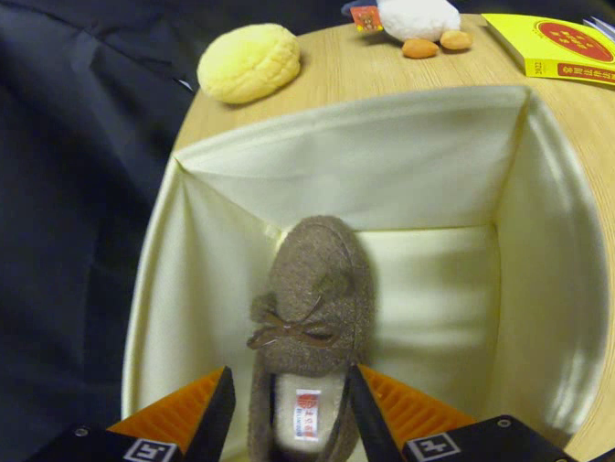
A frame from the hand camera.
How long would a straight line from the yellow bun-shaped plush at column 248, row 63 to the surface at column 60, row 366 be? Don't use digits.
Eighty-one centimetres.
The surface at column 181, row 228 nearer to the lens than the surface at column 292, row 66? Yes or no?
Yes.
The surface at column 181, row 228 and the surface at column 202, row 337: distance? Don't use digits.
Eight centimetres.
